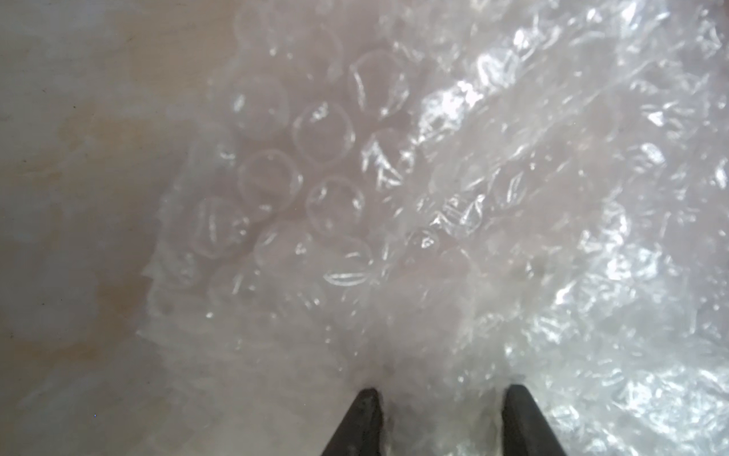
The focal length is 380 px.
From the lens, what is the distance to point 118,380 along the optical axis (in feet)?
0.491

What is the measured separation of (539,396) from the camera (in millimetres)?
120

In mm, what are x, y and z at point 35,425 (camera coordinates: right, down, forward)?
(-99, 56, 144)

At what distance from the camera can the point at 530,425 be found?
3.02 inches

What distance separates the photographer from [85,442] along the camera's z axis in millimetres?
147

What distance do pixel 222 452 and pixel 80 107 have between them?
12.4cm

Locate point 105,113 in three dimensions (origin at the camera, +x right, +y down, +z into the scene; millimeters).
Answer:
(-90, -39, 154)

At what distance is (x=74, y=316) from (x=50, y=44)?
0.289 ft

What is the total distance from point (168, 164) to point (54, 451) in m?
0.091

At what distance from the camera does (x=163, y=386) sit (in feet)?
0.499

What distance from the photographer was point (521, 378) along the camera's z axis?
0.390 feet

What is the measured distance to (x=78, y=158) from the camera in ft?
0.496

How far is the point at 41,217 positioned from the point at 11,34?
0.059 metres

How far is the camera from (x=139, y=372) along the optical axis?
0.495 feet

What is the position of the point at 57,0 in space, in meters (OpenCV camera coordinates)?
(-0.106, -0.076, 0.153)

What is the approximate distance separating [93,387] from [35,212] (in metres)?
0.057

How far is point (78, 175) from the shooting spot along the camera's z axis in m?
0.151

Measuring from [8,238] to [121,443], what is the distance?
0.235 ft
